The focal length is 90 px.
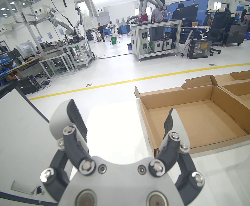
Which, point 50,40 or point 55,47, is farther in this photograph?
point 50,40

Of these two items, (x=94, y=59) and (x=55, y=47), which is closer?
(x=55, y=47)

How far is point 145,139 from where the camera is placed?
12.50 inches

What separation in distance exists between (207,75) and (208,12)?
3326mm

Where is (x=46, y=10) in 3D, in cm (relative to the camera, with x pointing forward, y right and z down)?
(230.9, -211.9, -264.2)

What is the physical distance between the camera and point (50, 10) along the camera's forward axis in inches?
90.94

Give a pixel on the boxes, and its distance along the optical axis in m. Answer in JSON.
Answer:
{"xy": [195, 116], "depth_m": 0.339}

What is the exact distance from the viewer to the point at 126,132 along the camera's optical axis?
348 mm

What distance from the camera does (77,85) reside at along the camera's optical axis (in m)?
2.418

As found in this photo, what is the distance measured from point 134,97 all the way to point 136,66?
53.18 inches

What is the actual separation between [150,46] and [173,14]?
3.623 ft

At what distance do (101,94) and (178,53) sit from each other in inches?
110.35

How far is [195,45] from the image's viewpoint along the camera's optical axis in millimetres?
2349

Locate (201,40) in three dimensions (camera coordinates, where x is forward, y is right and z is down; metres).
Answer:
(2.296, 2.125, -1.696)

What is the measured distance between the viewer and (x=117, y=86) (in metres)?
2.012

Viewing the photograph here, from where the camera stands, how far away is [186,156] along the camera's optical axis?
76 millimetres

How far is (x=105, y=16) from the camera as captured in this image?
208.77 inches

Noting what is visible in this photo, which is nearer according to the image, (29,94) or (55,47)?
(29,94)
